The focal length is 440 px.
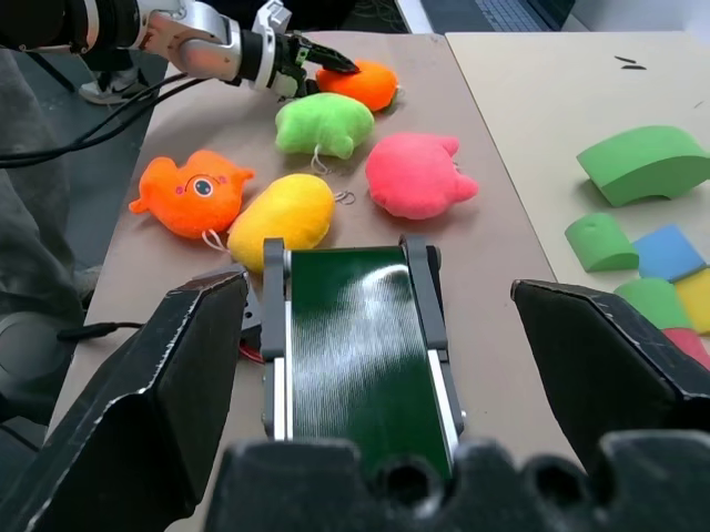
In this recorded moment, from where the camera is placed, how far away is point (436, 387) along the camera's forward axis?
24.9 centimetres

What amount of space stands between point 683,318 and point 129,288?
0.433 metres

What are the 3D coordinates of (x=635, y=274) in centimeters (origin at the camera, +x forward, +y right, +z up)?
(38.3, 25.2, -1.0)

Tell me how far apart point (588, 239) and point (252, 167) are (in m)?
0.329

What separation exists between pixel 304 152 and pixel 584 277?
0.949ft

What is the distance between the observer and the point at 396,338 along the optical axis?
0.268m

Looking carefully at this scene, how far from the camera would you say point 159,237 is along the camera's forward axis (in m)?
0.392

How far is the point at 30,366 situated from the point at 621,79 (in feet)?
2.609

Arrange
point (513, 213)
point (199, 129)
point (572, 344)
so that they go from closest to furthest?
point (572, 344) → point (513, 213) → point (199, 129)

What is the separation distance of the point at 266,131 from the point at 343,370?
333mm

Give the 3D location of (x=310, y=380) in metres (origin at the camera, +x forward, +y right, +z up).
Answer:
(0.249, -0.021, -0.066)

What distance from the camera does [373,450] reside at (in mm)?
222

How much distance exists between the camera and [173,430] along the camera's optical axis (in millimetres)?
62

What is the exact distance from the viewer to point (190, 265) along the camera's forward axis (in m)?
0.374

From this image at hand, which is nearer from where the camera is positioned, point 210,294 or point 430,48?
point 210,294

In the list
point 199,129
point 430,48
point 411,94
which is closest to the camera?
point 199,129

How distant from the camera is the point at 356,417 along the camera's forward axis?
23.5 cm

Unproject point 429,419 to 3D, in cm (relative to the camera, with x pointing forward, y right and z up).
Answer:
(23.6, 4.4, -8.4)

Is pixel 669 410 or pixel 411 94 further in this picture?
pixel 411 94

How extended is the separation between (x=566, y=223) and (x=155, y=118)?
0.457 metres

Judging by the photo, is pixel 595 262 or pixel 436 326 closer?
pixel 436 326

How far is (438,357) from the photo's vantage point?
10.29 inches

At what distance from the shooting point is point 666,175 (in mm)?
419
